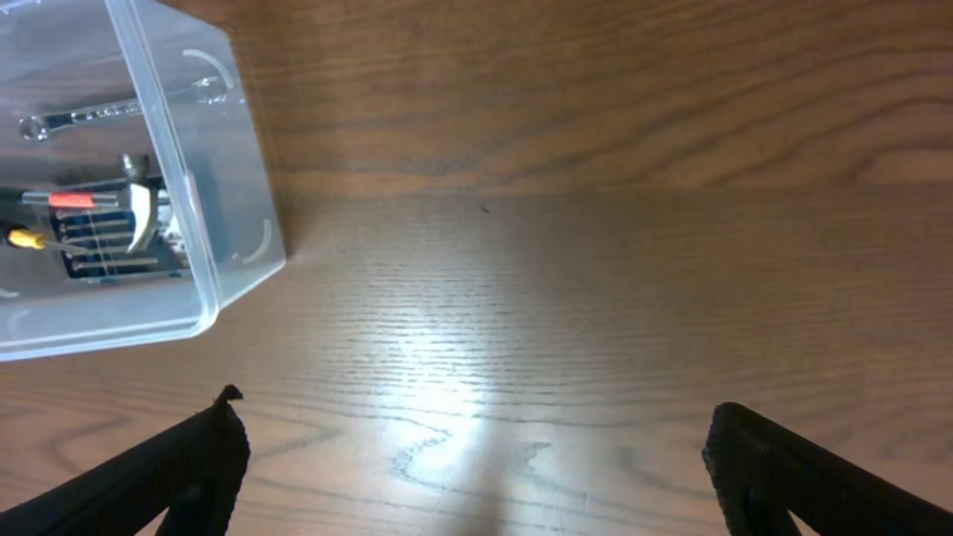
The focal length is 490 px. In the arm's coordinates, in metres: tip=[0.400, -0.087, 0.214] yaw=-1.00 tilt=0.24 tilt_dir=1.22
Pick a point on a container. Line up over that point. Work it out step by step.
Container: at (94, 52)
Where the gripper would land: (525, 238)
Error right in the image ≈ -0.296 m
Error up in the image ≈ 0.119 m
Image right, in the arm's axes = (cos(yaw), sin(yaw)) = (cos(-1.00), sin(-1.00)) = (0.540, -0.841)
Image up, in the arm's axes = (-sin(yaw), cos(yaw)) = (0.841, 0.540)
Move = error right · image right + error up · image up = -0.296 · (0.540, -0.841) + 0.119 · (0.841, 0.540) = (-0.060, 0.313) m
Goal = tip + move = (0.400, -0.087) + (-0.060, 0.313) = (0.340, 0.226) m
Length of the move = √((-0.060)² + 0.313²) = 0.319 m
Lined up before the move (within 0.02 m)? 0.319 ≥ 0.02, so no
